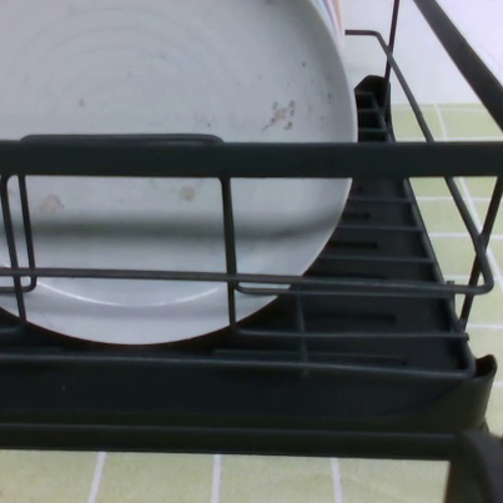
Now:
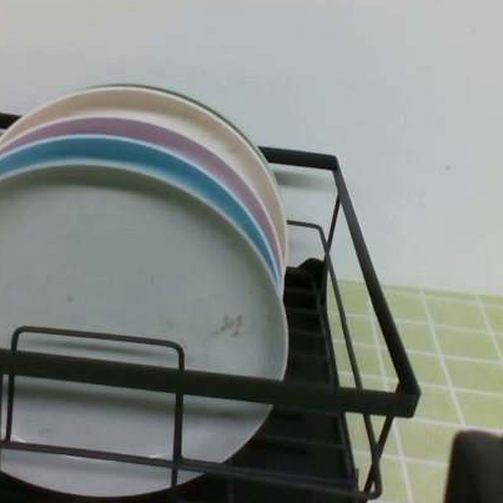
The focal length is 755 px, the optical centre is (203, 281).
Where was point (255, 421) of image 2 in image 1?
[321, 233]
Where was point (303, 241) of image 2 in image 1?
[358, 62]
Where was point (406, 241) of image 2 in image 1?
[479, 45]
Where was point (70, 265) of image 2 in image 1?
[75, 55]
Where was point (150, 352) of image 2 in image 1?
hidden
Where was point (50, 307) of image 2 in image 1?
[60, 116]
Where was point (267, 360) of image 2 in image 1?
hidden
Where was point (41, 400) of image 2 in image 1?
[67, 237]
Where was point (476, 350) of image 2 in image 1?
out of view
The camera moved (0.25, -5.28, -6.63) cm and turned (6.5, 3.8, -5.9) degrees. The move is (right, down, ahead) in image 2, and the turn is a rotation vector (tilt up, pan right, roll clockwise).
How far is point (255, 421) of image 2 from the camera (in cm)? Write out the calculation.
Match in image 1: (321, 233)
Lens distortion: small
Corrected for the turn = (321, 233) rotated by (-6.5, -3.8, 5.9) degrees = (270, 328)
Disparity in y = 328 - 421 = -93 px
Pixels from centre = 328 - 281 = 47 px
Depth = (focal length × move down - pixels from centre × move ahead) / disparity = (755 × (-5.28) - 47 × (-6.63)) / (-93) = (-3986.4 - (-311.61)) / (-93) = -3674.79 / (-93) = 39.5 cm
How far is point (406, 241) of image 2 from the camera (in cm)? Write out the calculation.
Match in image 1: (479, 45)
Lens distortion: small
Corrected for the turn = (479, 45) rotated by (-6.5, -3.8, 5.9) degrees = (434, 166)
Disparity in y = 166 - 241 = -75 px
Pixels from centre = 166 - 281 = -115 px
Depth = (focal length × move down - pixels from centre × move ahead) / disparity = (755 × (-5.28) - (-115) × (-6.63)) / (-75) = (-3986.4 - 762.45) / (-75) = -4748.85 / (-75) = 63.3 cm
